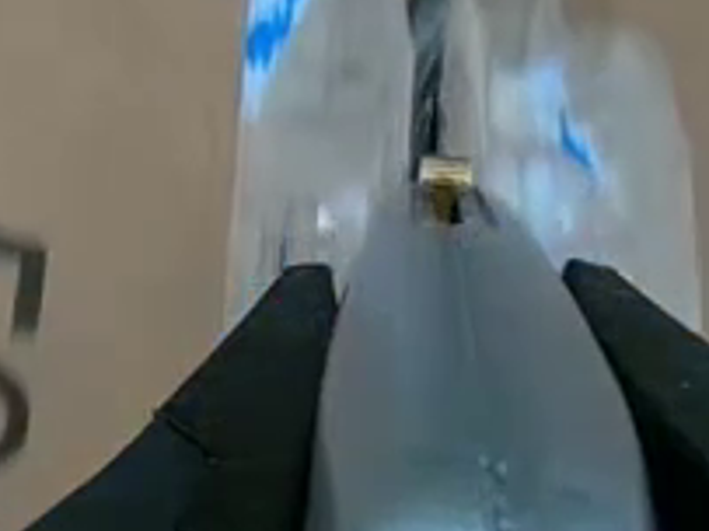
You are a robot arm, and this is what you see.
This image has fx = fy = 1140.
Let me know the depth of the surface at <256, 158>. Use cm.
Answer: 15.8 cm.
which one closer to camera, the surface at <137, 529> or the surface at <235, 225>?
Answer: The surface at <137, 529>.
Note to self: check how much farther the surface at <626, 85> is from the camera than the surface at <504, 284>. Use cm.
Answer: 7.8 cm.
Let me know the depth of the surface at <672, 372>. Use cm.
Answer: 8.4 cm.
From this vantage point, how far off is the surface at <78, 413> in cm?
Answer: 15.9 cm.
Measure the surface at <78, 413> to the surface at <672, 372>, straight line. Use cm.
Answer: 9.7 cm.
